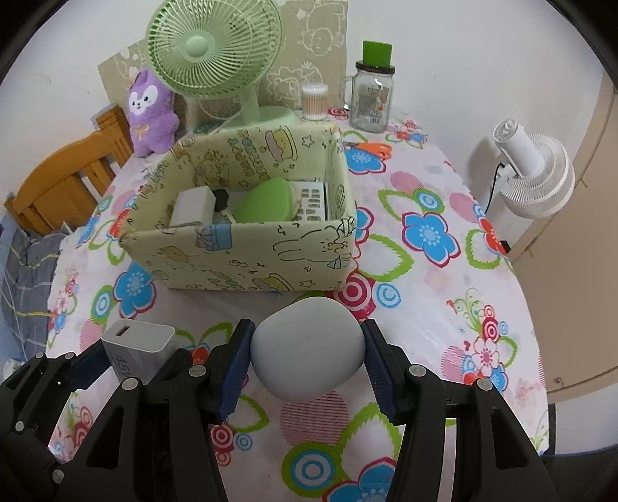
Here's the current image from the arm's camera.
Point column 362, row 328 from point column 403, row 153, distance (centimetres)? 37.1 cm
Tell which is farther away: point column 362, row 328 or point column 295, row 144. point column 295, row 144
How far from the camera would you say point column 508, row 283 is (centimetres)? 22.4 cm
farther from camera: point column 397, row 289 or point column 152, row 167? point column 152, row 167
Give an estimate of the distance between point column 286, row 118 and point column 152, row 167. I need it in centimetres. 29.8 cm
